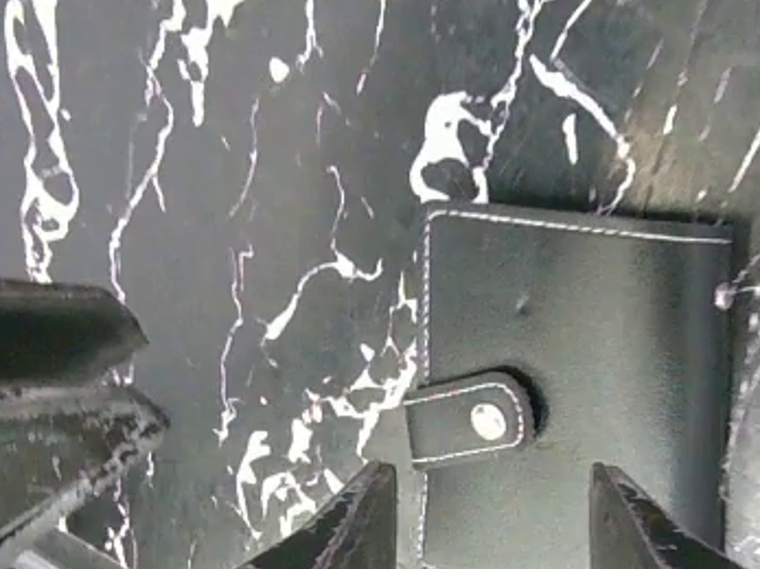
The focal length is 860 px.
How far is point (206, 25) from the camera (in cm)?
24.7
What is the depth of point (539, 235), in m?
0.209
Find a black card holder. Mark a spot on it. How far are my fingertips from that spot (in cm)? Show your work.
Where the fingertips would meet: at (495, 491), depth: about 14.9 cm
Black card holder: at (572, 331), depth: about 21.0 cm
Forward = object depth - fingertip depth = 21.0 - 14.9 = 6.1 cm
Right of the fingertips: about 1.8 cm
Down from the fingertips: about -3.1 cm
Straight-line distance = sqrt(forward^2 + right^2 + down^2) = sqrt(6.1^2 + 1.8^2 + (-3.1)^2) = 7.1 cm
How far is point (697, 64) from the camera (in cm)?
19.0
